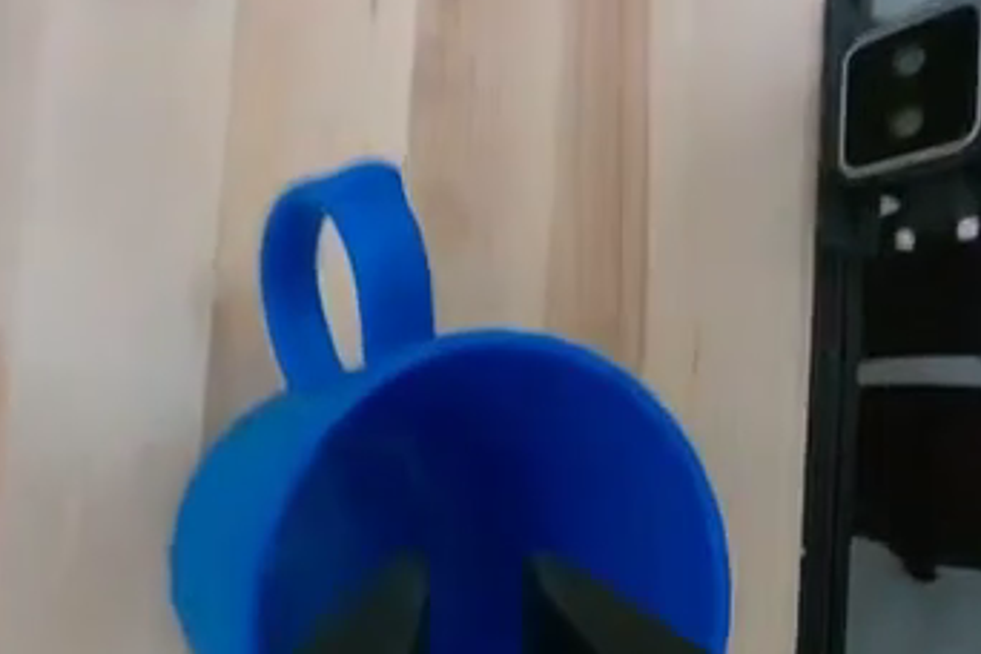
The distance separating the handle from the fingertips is 0.073m.
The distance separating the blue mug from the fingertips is 0.086m.
